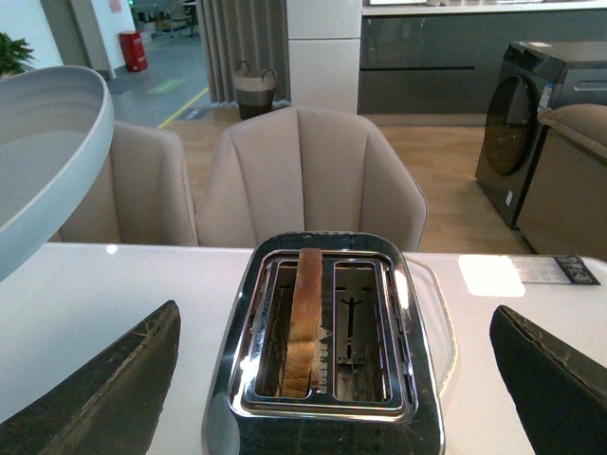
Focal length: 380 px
<question>does the paper label at (564, 270) exceed 40 cm in distance from the camera</question>
<answer>yes</answer>
<question>Work out how far the bread at (303, 318) is from the camera's viewpoint. A rough figure will do.</question>
<answer>approx. 25 cm</answer>
<question>what depth is the point at (560, 356) at
A rough figure will do.</question>
<answer>approx. 8 cm</answer>
<question>Estimate depth: the chrome-topped toaster at (327, 417). A rough figure will do.</question>
<answer>approx. 23 cm</answer>
<question>What's the depth to the point at (42, 128)? A rough figure will do.</question>
<answer>approx. 28 cm</answer>
